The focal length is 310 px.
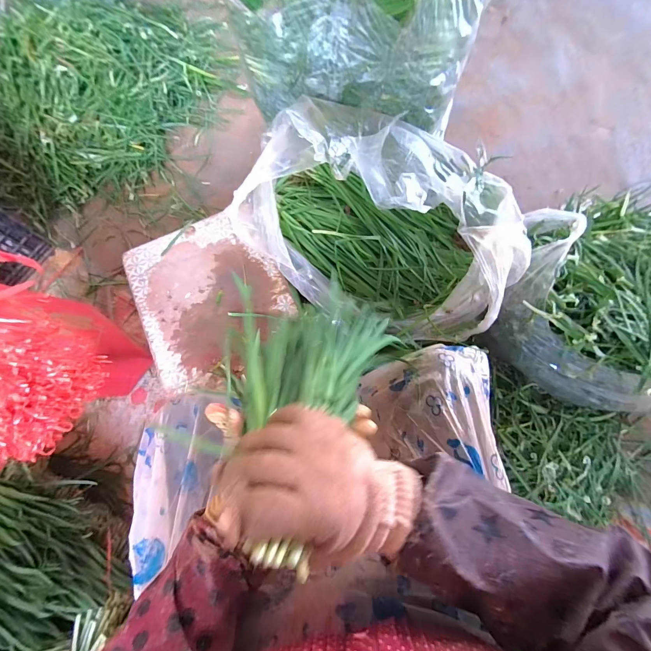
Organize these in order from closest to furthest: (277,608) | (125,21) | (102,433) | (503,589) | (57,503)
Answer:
1. (503,589)
2. (277,608)
3. (57,503)
4. (102,433)
5. (125,21)

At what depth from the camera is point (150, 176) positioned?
3.339 ft

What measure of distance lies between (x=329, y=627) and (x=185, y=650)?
0.366ft

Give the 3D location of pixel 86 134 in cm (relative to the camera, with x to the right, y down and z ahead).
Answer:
(-75.5, -60.4, 96.9)

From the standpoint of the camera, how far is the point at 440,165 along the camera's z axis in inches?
26.19

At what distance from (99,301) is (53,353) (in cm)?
51.3

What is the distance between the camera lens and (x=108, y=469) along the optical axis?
0.773 metres

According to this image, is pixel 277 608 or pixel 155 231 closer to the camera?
pixel 277 608

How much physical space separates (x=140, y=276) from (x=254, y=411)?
1.814ft

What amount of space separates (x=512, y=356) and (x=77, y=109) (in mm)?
1441

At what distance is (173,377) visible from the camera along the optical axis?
0.613m

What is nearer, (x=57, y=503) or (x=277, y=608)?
(x=277, y=608)

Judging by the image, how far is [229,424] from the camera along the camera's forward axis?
0.891ft

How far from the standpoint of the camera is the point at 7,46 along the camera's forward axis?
932 millimetres

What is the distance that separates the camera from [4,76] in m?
0.968

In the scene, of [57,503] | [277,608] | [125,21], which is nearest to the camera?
[277,608]

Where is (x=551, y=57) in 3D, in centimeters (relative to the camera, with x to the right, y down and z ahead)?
(83.0, -98.4, 112.9)

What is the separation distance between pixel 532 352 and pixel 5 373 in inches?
37.15

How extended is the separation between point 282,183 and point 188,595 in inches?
24.61

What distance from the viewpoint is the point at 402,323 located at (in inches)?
25.46

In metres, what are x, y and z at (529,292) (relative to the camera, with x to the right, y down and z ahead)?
(0.419, -0.068, 0.630)

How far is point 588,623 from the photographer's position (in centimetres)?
19.5
